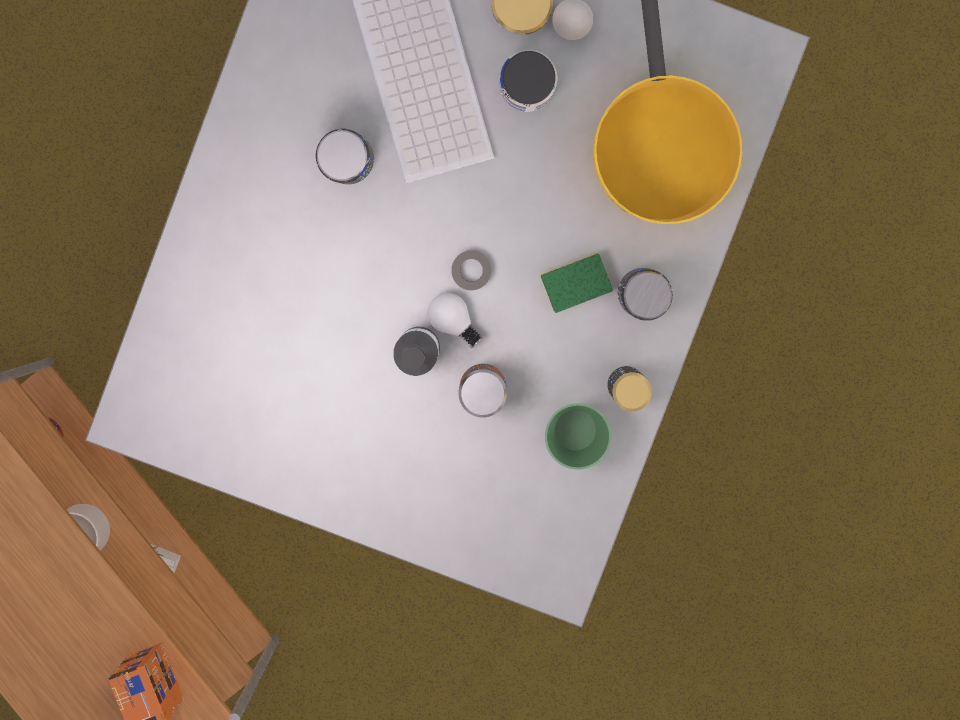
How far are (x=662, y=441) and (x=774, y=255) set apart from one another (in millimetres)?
397

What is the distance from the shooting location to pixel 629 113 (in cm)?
300.1

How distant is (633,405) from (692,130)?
407 mm

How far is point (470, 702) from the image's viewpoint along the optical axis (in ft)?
13.016

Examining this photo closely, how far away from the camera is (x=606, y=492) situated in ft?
9.972

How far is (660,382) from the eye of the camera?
3029 millimetres

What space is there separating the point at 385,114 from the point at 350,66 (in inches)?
3.33

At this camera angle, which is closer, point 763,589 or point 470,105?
point 470,105

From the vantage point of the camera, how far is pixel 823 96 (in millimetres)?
3892

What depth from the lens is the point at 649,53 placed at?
288.3 cm

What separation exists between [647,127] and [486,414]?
0.468 meters

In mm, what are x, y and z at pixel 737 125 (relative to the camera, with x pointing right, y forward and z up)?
(347, 2891, 316)

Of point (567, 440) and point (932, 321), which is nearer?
point (567, 440)

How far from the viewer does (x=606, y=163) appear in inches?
118.32

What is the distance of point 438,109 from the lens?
2988 millimetres

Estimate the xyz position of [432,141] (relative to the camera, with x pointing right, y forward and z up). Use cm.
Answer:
(-6.6, 299.4, 30.5)
